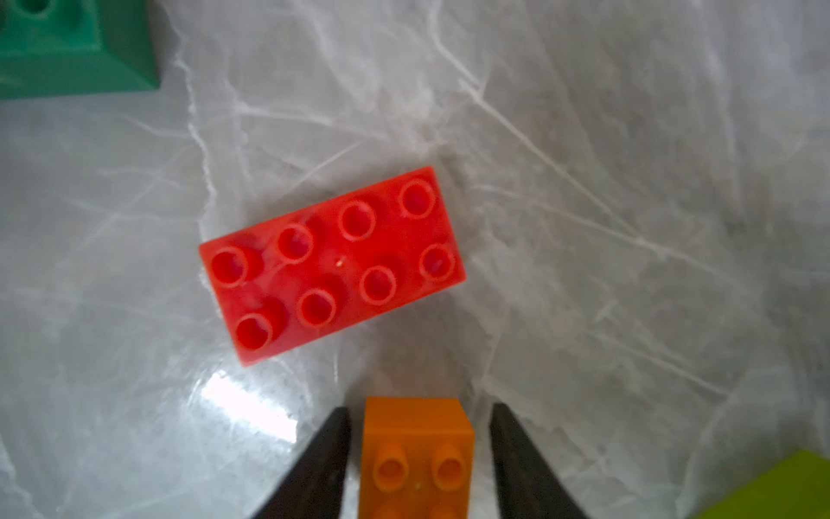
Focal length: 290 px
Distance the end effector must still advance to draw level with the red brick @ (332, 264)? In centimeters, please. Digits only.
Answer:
0.5
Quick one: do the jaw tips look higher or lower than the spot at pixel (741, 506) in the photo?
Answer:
higher
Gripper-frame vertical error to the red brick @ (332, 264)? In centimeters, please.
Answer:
up: 5.2
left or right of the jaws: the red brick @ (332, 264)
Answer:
left
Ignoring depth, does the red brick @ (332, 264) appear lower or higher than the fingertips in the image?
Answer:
higher
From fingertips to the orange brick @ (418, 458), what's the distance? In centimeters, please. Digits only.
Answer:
1.4
